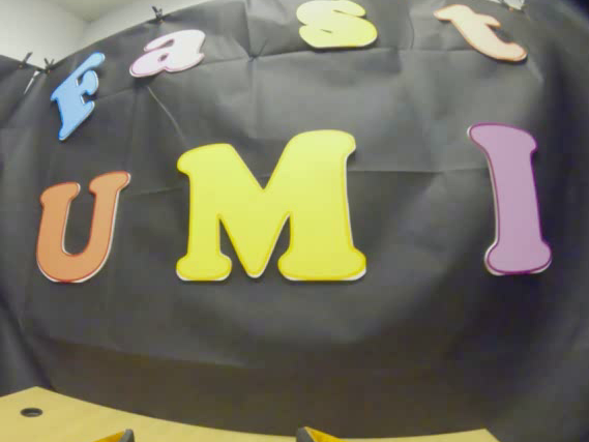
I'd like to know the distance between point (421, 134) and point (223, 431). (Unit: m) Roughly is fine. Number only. 0.77
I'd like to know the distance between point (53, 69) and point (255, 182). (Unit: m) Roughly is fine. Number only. 1.21
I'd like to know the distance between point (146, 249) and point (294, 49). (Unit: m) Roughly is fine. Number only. 0.68
